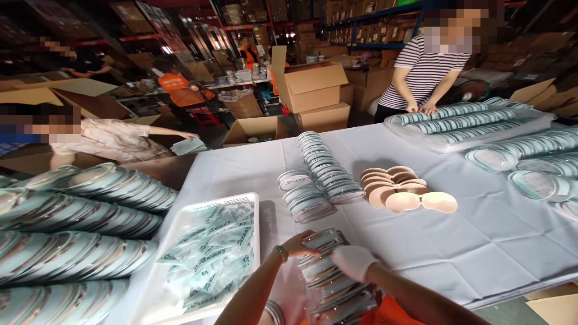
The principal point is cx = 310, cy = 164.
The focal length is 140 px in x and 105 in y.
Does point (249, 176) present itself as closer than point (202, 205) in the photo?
No

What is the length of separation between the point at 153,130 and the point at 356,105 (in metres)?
2.875

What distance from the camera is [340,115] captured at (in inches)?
75.01

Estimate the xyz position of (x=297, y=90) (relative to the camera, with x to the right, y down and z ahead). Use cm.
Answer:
(-13.0, -101.2, 148.3)

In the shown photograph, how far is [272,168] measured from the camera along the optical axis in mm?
873

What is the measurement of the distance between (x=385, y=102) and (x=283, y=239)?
1418mm

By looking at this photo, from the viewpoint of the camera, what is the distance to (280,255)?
0.390 metres

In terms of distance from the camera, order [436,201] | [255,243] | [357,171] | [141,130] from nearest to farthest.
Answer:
1. [255,243]
2. [436,201]
3. [357,171]
4. [141,130]

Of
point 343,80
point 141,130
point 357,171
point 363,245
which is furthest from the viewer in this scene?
point 343,80

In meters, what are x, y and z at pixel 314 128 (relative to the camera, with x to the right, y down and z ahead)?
(0.063, -0.684, 2.108)

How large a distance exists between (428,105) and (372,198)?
3.257 ft

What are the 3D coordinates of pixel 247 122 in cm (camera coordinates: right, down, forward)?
(-82.9, -70.9, 187.8)

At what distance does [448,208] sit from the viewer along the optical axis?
592mm

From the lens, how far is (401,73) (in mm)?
956

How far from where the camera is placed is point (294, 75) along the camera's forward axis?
56.93 inches

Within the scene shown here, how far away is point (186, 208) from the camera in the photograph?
613mm

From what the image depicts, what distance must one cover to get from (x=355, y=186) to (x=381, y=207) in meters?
0.160

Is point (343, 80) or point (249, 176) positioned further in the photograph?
point (343, 80)

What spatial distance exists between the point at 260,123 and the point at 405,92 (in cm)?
158.2

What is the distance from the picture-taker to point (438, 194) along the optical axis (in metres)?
0.598

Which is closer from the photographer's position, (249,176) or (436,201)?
(436,201)

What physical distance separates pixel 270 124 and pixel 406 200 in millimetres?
1753

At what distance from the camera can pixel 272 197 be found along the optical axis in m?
0.721
